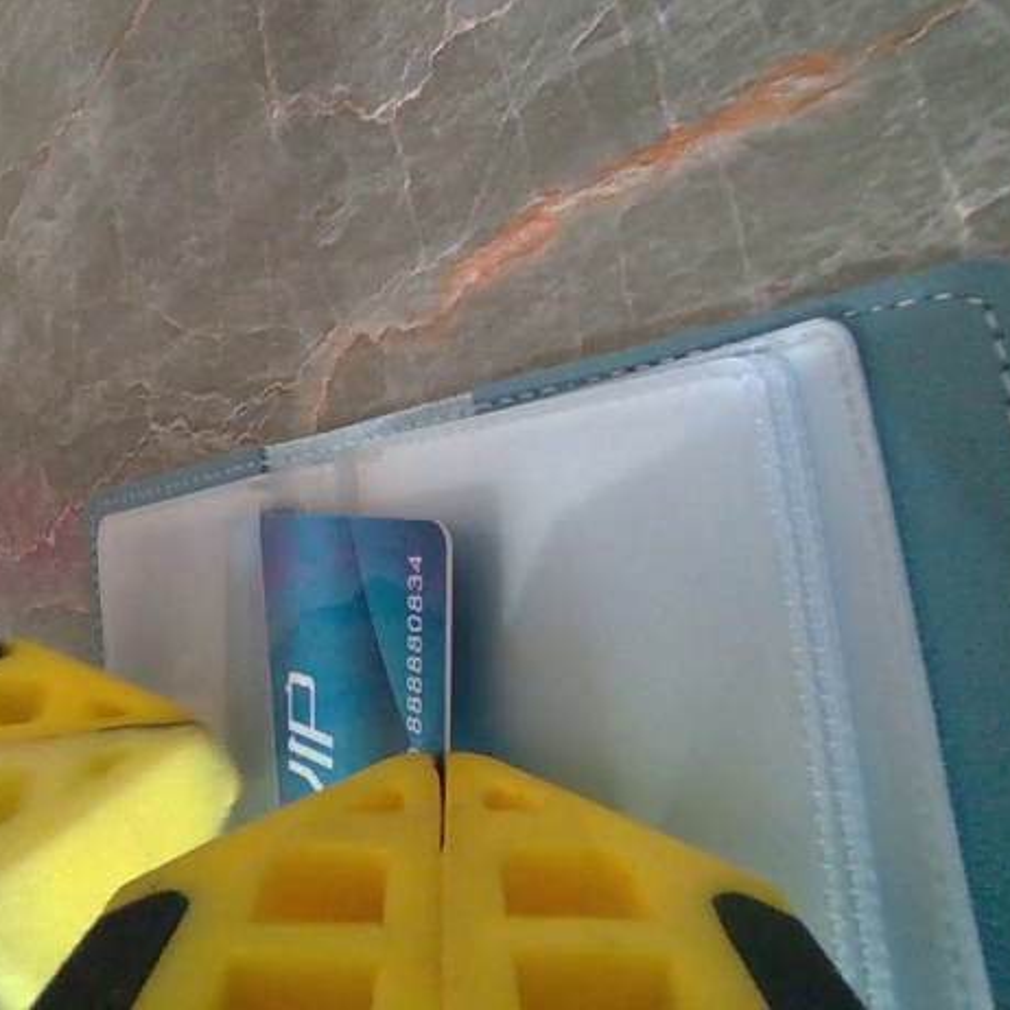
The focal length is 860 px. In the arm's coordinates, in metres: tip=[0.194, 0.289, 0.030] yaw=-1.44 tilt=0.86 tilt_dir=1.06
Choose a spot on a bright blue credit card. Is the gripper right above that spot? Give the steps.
Bright blue credit card: at (361, 650)
Going straight down, the gripper lands at: (517, 774)
Error right in the image ~ -0.016 m
Error up in the image ~ 0.014 m
Image right, in the arm's axes = (cos(yaw), sin(yaw)) = (cos(-1.44), sin(-1.44)) = (0.130, -0.991)
Image up, in the arm's axes = (-sin(yaw), cos(yaw)) = (0.991, 0.130)
Move = error right * image right + error up * image up = -0.016 * (0.130, -0.991) + 0.014 * (0.991, 0.130) = (0.012, 0.018) m
Target = tip + move = (0.194, 0.289) + (0.012, 0.018) = (0.206, 0.307) m
Length of the move = sqrt(0.012**2 + 0.018**2) = 0.022 m
Lined up (within 0.02 m)? 0.022 >= 0.02, so no
